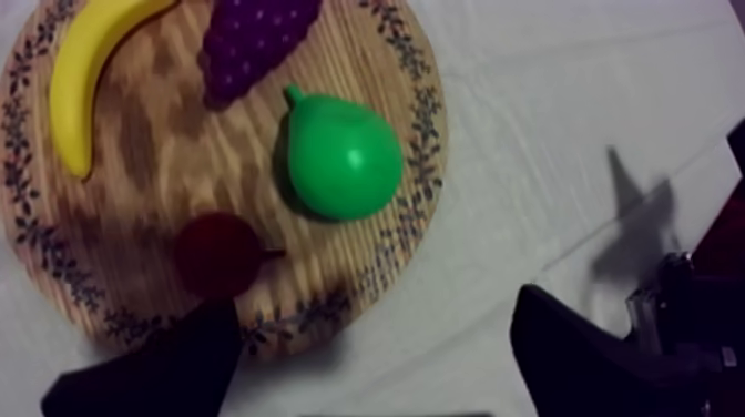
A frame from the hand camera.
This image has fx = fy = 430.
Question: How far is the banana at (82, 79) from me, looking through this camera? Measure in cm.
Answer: ~20.7 centimetres.

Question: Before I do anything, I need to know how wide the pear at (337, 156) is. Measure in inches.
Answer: ~2.6 inches.

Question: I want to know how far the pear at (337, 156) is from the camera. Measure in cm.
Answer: ~22.8 centimetres.

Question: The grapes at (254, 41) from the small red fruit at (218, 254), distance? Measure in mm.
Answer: ~126 millimetres.

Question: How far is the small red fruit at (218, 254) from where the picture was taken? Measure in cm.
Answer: ~22.3 centimetres.

